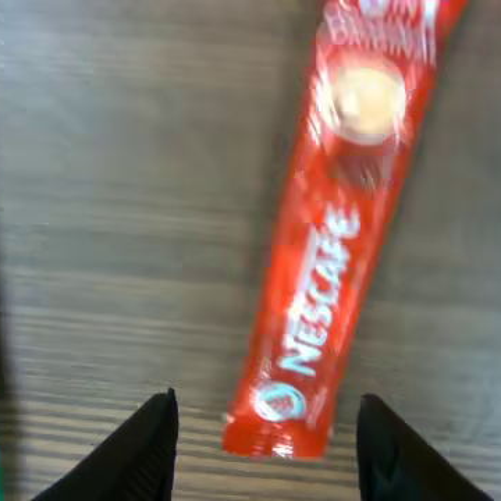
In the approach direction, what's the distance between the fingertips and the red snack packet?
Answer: 4 cm
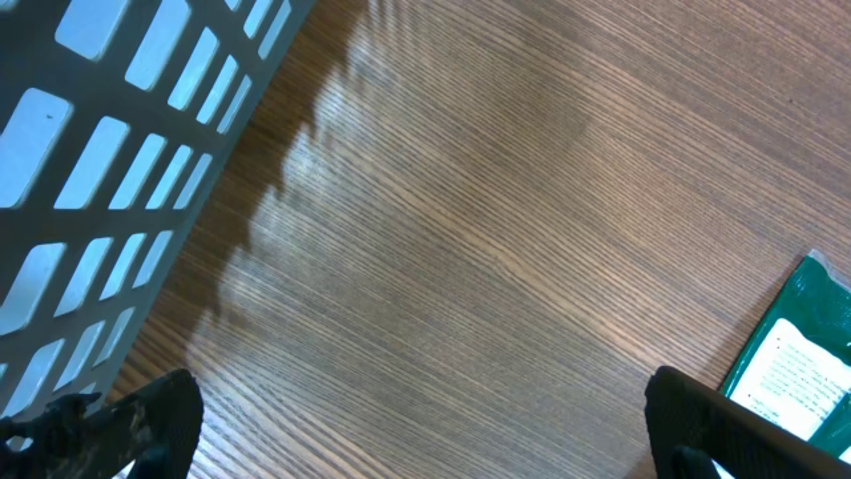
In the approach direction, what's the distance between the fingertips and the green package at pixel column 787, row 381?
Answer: 11 cm
